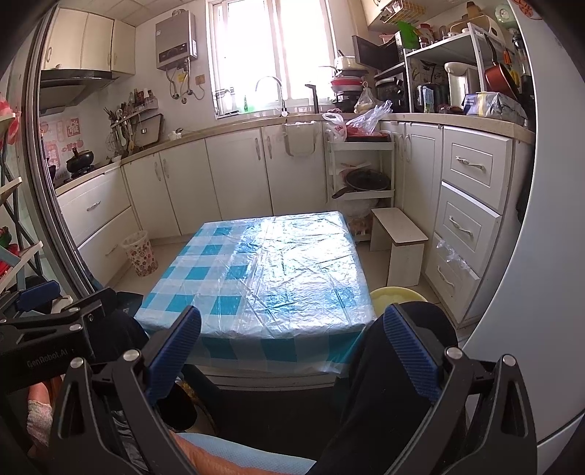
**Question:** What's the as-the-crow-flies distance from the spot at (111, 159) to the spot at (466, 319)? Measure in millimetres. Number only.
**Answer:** 2670

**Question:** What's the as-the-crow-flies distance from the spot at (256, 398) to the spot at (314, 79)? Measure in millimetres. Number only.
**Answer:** 2161

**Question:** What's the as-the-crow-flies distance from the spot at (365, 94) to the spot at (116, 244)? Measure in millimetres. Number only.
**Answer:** 2000

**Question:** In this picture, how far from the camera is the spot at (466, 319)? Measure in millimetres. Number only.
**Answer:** 637

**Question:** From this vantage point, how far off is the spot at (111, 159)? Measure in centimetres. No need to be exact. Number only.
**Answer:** 144

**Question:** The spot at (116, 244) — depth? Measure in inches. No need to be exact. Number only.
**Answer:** 48

